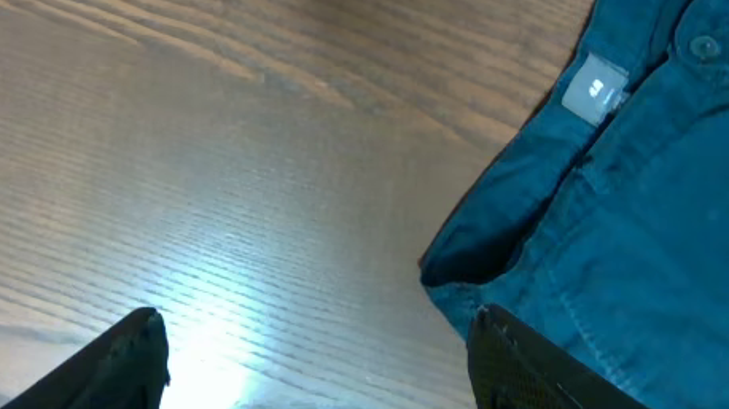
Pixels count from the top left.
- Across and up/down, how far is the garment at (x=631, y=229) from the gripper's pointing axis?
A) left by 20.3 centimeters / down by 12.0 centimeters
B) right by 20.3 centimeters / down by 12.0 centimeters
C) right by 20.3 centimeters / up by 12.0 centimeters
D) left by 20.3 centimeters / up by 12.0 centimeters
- B
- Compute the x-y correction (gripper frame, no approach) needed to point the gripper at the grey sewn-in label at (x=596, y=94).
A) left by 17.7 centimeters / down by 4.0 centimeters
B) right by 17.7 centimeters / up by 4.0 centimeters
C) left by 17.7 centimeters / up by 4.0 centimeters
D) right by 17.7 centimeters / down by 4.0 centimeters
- D
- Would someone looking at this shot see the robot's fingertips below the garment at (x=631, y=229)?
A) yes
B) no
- A
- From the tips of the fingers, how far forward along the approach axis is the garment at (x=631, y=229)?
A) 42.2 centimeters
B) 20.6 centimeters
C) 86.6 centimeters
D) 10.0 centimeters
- B
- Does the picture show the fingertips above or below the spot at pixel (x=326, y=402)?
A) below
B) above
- B
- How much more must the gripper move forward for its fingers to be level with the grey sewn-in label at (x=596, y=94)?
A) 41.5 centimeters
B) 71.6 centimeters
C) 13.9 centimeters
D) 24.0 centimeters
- D
